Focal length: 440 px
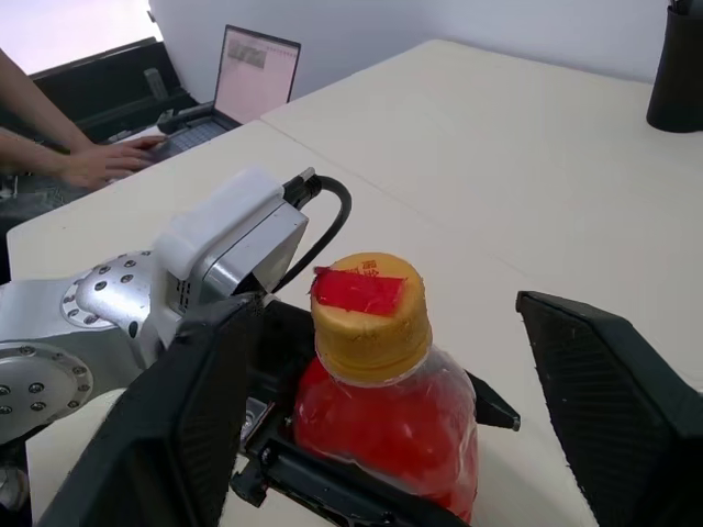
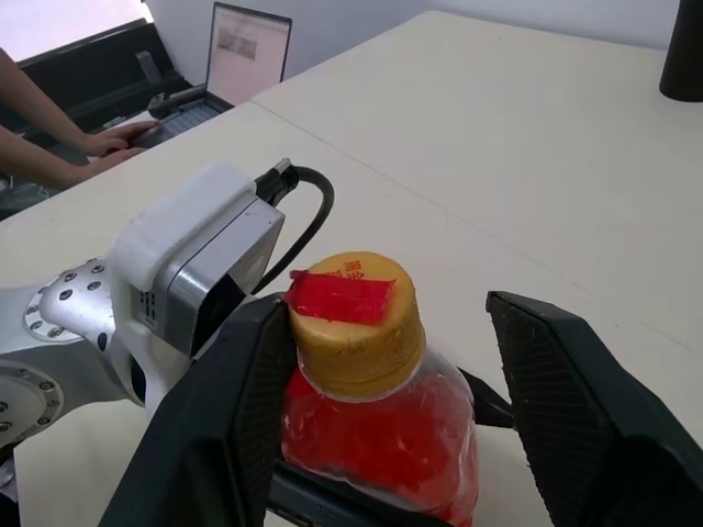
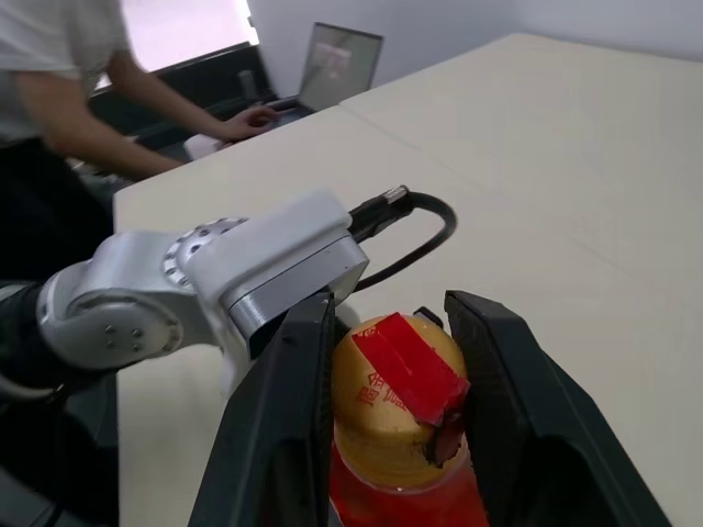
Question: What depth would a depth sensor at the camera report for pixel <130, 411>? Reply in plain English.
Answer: Along the camera's viewing axis, pixel <130, 411> is 33.5 centimetres out.

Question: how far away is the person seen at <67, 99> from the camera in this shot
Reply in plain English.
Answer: The z-distance from the camera to the person seen at <67, 99> is 83.7 centimetres.

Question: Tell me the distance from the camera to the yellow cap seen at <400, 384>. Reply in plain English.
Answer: The camera is separated from the yellow cap seen at <400, 384> by 8.1 centimetres.

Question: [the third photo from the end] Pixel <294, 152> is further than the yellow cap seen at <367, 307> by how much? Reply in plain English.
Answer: With the yellow cap seen at <367, 307> set to zero depth, pixel <294, 152> sits at 45.7 centimetres.

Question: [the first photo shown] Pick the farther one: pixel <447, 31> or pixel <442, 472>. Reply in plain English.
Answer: Comparing pixel <442, 472> and pixel <447, 31>, the more distant object is pixel <447, 31>.

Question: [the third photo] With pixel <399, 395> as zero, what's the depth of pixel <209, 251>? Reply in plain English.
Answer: The range offset of pixel <209, 251> beyond pixel <399, 395> is 3.8 centimetres.

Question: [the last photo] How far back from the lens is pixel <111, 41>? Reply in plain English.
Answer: Pixel <111, 41> lies at roughly 90.6 centimetres from the camera.

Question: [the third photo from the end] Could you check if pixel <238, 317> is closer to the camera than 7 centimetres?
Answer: No

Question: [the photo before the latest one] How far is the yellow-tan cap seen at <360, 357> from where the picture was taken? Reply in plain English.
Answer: Measured from the camera, the yellow-tan cap seen at <360, 357> is 8.7 centimetres away.

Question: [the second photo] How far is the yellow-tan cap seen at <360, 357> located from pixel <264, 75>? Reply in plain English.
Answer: From the yellow-tan cap seen at <360, 357> to pixel <264, 75> it is 98.5 centimetres.

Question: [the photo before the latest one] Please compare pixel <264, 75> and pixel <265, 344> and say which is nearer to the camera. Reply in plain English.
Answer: Of pixel <264, 75> and pixel <265, 344>, the lower depth value goes to pixel <265, 344>.

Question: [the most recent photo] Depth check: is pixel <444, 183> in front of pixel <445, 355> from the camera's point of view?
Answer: No

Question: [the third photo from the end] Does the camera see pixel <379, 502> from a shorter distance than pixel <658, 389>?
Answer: No

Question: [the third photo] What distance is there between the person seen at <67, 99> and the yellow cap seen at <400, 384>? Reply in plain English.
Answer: A straight line from the person seen at <67, 99> to the yellow cap seen at <400, 384> would be 100.2 centimetres long.

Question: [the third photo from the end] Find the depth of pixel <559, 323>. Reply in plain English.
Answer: The range from the camera to pixel <559, 323> is 8.6 centimetres.

